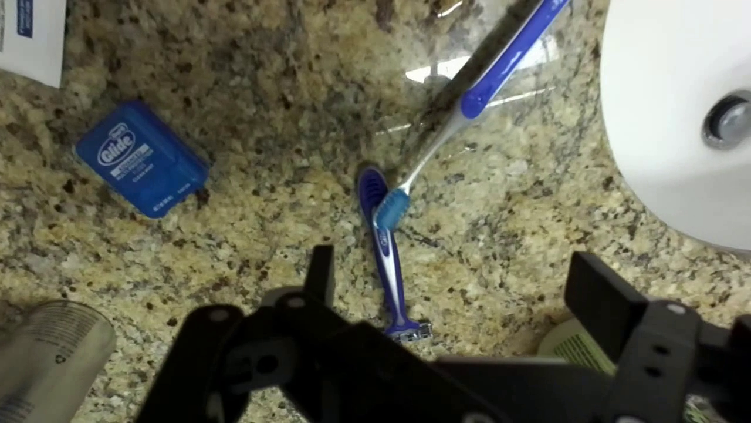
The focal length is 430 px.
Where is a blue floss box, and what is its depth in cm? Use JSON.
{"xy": [140, 158], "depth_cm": 20.7}
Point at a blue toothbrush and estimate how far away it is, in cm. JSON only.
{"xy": [505, 64], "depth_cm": 19.5}
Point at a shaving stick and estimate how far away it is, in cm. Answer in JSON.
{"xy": [394, 282], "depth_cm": 24.2}
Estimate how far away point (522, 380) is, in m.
0.090
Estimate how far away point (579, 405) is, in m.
0.084
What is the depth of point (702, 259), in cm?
27.6
